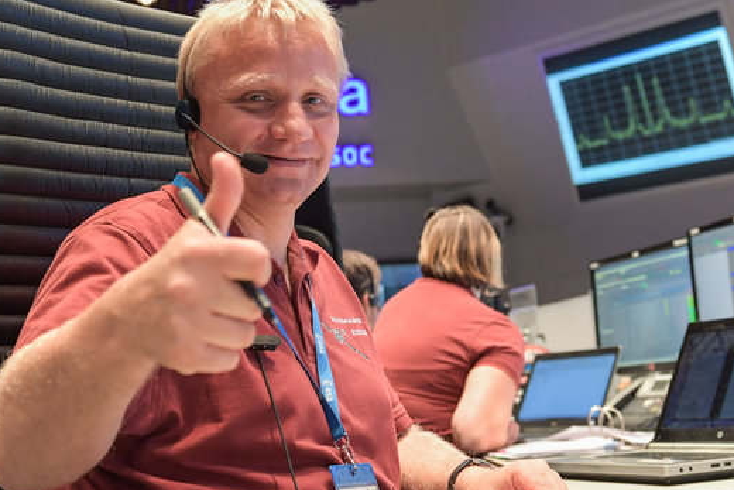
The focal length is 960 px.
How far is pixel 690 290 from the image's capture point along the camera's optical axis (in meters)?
2.82

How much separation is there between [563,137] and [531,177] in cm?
54

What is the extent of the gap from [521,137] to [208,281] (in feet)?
24.0

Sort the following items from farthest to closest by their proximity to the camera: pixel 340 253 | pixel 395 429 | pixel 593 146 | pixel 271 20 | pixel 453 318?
pixel 593 146 → pixel 453 318 → pixel 340 253 → pixel 395 429 → pixel 271 20

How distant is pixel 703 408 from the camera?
1905 mm

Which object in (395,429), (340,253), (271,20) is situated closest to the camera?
(271,20)

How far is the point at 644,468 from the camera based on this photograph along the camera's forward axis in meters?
1.50

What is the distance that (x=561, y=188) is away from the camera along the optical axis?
304 inches

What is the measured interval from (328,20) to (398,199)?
24.4 ft

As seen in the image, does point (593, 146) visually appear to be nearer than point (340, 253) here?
No

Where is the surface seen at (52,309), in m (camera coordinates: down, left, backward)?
(0.07, 0.32, -0.97)

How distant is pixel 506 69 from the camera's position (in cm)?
766

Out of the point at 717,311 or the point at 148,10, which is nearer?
the point at 148,10

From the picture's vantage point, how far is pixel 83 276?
39.6 inches

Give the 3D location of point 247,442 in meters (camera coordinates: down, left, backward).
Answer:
(0.23, 0.14, -1.12)

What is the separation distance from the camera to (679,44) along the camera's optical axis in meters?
6.77

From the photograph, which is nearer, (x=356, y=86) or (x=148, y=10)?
(x=148, y=10)

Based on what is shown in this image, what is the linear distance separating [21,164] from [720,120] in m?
6.12

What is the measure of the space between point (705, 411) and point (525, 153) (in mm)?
6121

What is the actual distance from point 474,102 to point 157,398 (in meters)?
7.22

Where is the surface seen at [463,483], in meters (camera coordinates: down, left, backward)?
(0.33, -0.14, -1.37)

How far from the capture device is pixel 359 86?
8.23 meters

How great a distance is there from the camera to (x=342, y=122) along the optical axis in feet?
26.6
